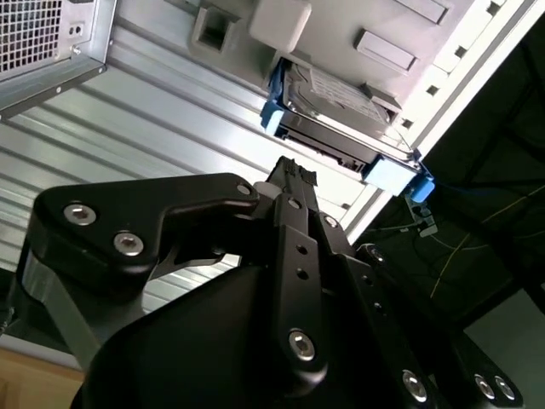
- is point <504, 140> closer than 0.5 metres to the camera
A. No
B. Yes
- A.
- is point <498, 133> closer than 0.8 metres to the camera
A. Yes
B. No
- B.
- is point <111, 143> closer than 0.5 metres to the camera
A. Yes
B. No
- A.
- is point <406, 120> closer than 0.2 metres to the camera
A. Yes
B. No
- B.
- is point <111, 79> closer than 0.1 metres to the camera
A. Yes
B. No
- B.
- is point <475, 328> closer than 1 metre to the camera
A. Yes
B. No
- B.
